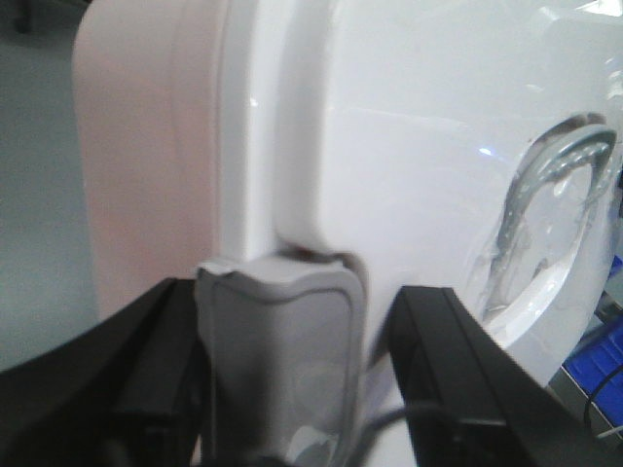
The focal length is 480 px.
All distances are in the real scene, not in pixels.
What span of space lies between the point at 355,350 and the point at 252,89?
58mm

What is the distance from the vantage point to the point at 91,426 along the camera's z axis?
0.07 metres

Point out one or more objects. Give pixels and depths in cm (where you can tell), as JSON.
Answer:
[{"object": "blue plastic crate", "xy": [594, 380]}, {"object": "white bin", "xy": [147, 156], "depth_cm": 10.3}, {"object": "glossy white lid", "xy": [420, 147], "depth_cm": 10.8}]

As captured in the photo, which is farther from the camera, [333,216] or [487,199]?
[487,199]

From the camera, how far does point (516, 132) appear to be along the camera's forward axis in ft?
0.48

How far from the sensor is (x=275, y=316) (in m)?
0.09

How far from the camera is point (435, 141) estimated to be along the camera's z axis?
0.11m

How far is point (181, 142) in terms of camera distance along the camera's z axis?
0.308 ft

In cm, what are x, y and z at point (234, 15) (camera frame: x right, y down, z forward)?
(-1.1, -3.3, 8.0)

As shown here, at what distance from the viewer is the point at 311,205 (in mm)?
89

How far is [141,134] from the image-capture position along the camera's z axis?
0.333 feet

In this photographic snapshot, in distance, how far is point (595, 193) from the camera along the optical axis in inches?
8.86

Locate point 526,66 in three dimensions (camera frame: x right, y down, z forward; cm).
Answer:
(6.2, -4.0, 13.3)

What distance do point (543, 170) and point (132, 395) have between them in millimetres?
147

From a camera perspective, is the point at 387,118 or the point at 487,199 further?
the point at 487,199

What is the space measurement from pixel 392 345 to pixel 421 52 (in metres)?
0.06

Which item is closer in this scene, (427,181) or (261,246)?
(261,246)

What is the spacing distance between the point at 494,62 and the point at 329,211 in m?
0.06
